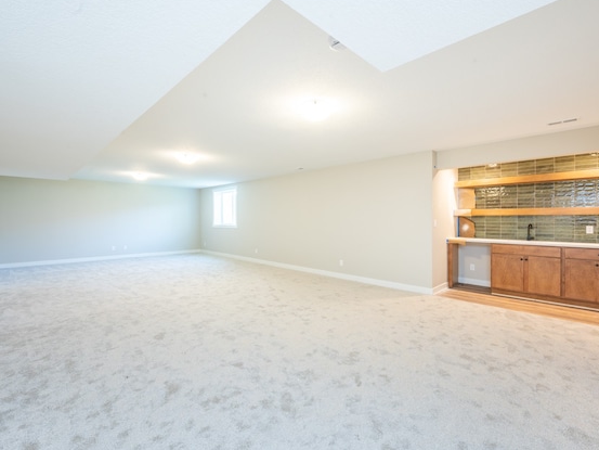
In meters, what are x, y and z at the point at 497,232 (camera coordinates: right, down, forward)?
(3.58, 0.14, 5.12)

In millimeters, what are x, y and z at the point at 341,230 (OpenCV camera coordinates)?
(874, 110, 5912)

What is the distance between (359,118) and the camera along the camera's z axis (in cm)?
320

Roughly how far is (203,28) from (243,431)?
2119 millimetres

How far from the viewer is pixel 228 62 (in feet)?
6.89

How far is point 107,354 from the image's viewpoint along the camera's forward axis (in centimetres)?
276

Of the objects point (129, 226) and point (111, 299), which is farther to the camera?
point (129, 226)

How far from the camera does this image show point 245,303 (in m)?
4.31

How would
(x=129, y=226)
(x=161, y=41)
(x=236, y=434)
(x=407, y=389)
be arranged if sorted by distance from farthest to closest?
(x=129, y=226) → (x=407, y=389) → (x=236, y=434) → (x=161, y=41)

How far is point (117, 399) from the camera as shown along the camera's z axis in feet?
6.80

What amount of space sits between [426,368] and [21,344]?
381 centimetres

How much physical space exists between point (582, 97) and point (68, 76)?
404 centimetres

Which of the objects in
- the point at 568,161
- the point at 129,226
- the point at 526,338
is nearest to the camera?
the point at 526,338

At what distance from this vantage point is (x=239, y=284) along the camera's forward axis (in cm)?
549

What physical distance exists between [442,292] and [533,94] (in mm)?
3197

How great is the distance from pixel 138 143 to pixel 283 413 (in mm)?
4116

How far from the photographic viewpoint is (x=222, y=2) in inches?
45.8

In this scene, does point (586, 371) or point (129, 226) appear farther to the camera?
point (129, 226)

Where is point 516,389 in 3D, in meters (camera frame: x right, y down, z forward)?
(1.56, 1.18, 2.04)

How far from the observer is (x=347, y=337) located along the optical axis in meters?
2.99

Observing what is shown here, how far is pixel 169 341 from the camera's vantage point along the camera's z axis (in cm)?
302

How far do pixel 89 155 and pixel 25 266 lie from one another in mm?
5657
